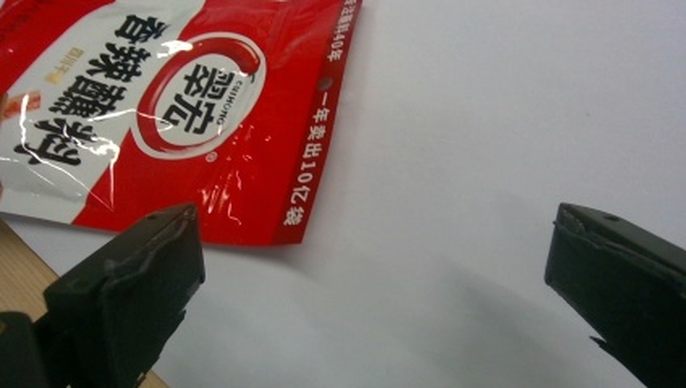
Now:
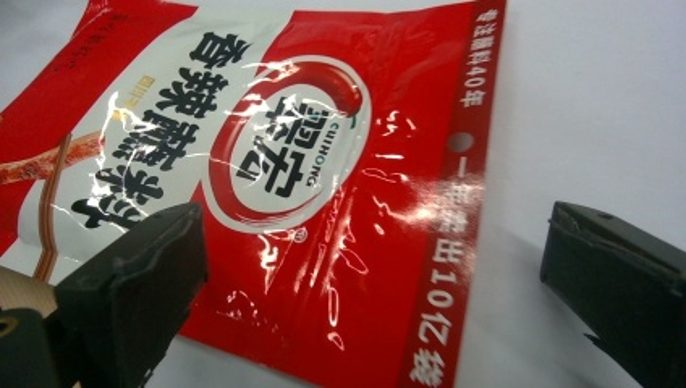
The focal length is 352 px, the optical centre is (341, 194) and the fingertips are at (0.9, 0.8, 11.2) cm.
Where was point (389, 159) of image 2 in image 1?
[276, 101]
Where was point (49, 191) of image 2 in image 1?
out of view
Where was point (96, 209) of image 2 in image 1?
[37, 150]
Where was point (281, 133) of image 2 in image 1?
[196, 90]
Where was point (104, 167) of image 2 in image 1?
[41, 119]
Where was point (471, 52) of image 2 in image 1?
[338, 25]
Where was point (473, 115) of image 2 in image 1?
[334, 65]
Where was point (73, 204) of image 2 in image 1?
[15, 147]
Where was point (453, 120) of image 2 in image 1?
[321, 70]
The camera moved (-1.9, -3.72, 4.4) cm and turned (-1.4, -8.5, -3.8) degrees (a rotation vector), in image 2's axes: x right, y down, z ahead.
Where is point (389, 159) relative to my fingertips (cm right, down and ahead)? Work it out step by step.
In image 1: (276, 101)
Lens distortion: small
Without the rotation = (276, 101) rotated by (1.4, 8.5, 3.8) degrees = (335, 91)
Disparity in y = 91 − 159 = -68 px
Pixels from centre = 91 − 194 = -103 px
Depth = (focal length × move down − pixels from centre × move ahead) / disparity = (352 × (-3.72) − (-103) × 4.4) / (-68) = (-1309.44 − (-453.2)) / (-68) = -856.24 / (-68) = 12.6 cm
Right of the camera = (x − centre x) × depth / focal length = (389 − 341) × 12.6 / 352 = 1.7 cm
Down from the camera = (y − centre y) × depth / focal length = (159 − 194) × 12.6 / 352 = -1.3 cm
Offset = (right, down, depth) − fingertips = (1.7, -1.3, 12.6) − (0.9, 0.8, 11.2) = (0.8, -2.1, 1.4) cm
Would closing now pinch that exact spot? no
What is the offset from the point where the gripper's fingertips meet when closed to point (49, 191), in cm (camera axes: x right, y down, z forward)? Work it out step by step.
In image 1: out of view, so can't triangulate
Estimated depth ≈ 13.0 cm
Right of the camera = (x − centre x) × depth / focal length = (49 − 341) × 13.0 / 352 = -10.8 cm
Down from the camera = (y − centre y) × depth / focal length = (191 − 194) × 13.0 / 352 = -0.1 cm
Offset = (right, down, depth) − fingertips = (-10.8, -0.1, 13.0) − (0.9, 0.8, 11.2) = (-11.7, -0.9, 1.8) cm
Would closing now pinch that exact spot? no
